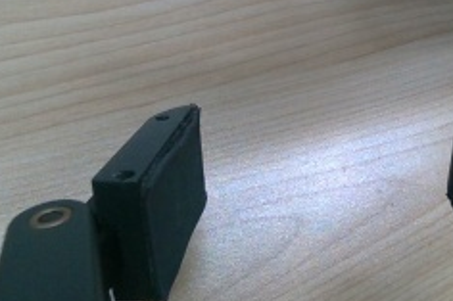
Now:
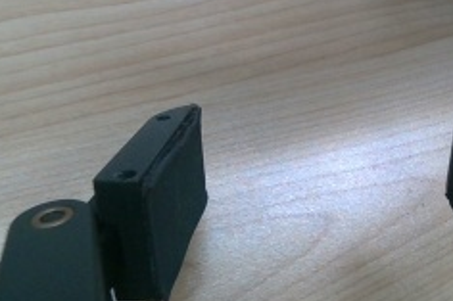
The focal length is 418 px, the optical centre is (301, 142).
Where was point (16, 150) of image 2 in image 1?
out of view
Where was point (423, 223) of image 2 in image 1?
[392, 222]
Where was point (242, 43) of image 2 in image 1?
[214, 49]
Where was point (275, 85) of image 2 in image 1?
[247, 90]
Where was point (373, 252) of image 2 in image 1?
[343, 251]
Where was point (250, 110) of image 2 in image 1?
[222, 115]
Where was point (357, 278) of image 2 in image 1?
[328, 278]
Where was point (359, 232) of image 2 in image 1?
[330, 233]
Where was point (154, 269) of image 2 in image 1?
on the gripper
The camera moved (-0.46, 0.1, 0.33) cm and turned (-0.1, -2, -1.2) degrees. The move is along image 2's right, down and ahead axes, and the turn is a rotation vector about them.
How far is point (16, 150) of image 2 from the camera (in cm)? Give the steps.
Same point in image 1: out of view, so can't triangulate
Estimated depth ≈ 11.5 cm
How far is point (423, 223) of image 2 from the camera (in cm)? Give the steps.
Same point in image 1: (392, 222)
Lens distortion: small
Without the rotation = (392, 222) rotated by (0.1, 2, 1.2) degrees = (406, 224)
Parallax in x = 406 − 423 = -17 px
Pixels from centre = 406 − 301 = 105 px
Depth = (focal length × move right − pixels from centre × move ahead) ÷ parallax = (418 × (-0.46) − 105 × 0.33) ÷ (-17) = (-192.28 − 34.65) ÷ (-17) = -226.93 ÷ (-17) = 13.3 cm
